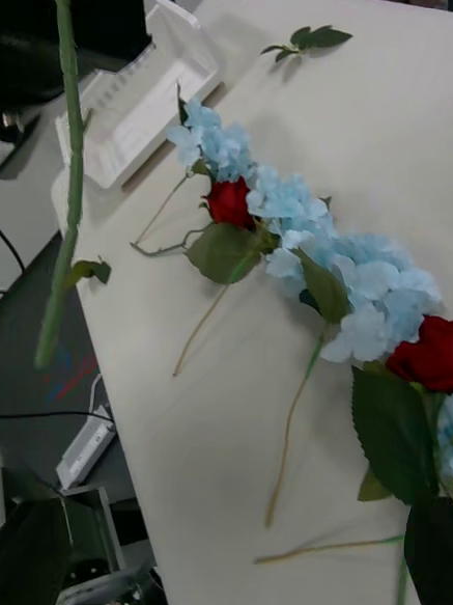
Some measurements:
(1) How far away from the viewer does the spot at pixel (91, 248) sit (inches)?
Solution: 34.1 inches
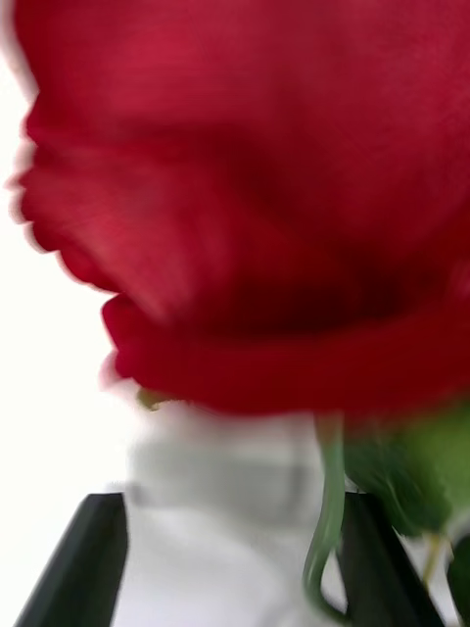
(2) How far away from the viewer does the spot at pixel (217, 536) sit (inches)?
Solution: 4.5 inches
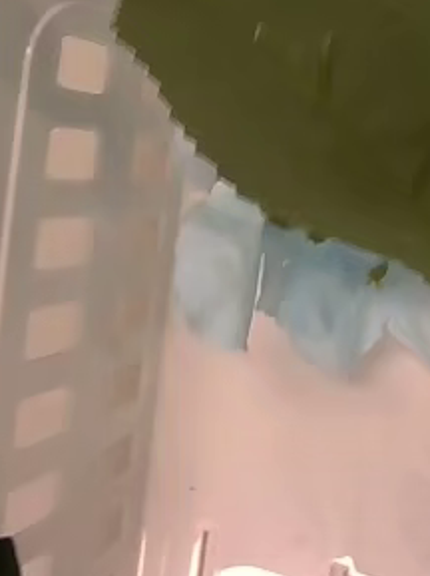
(3) How far away from the viewer does the spot at pixel (429, 481) sit (inches)?
Solution: 10.1 inches
